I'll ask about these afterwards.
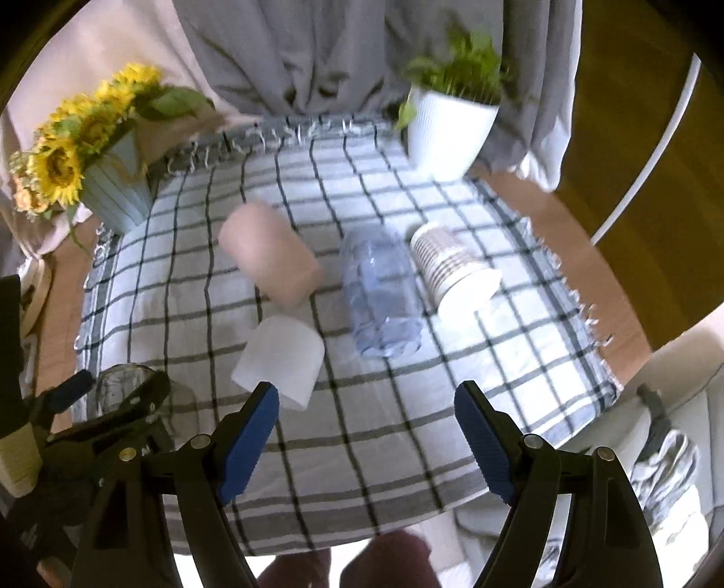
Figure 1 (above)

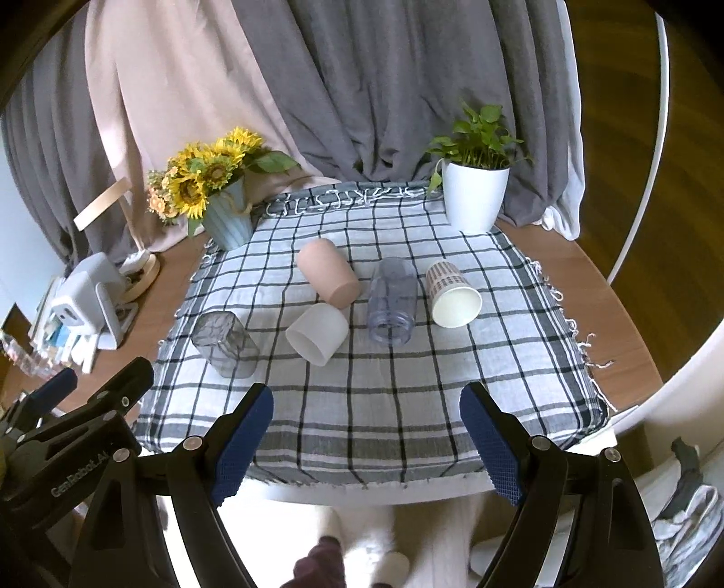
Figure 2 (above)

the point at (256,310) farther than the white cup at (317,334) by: 12.0cm
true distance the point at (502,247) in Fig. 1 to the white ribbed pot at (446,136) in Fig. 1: 17.9cm
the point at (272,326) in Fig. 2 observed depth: 42.5cm
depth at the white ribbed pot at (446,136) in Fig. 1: 33.3cm
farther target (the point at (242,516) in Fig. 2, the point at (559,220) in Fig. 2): the point at (242,516) in Fig. 2
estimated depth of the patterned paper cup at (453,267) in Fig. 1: 25.0cm
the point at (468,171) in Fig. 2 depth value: 42.6cm
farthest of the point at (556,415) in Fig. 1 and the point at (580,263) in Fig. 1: the point at (580,263) in Fig. 1
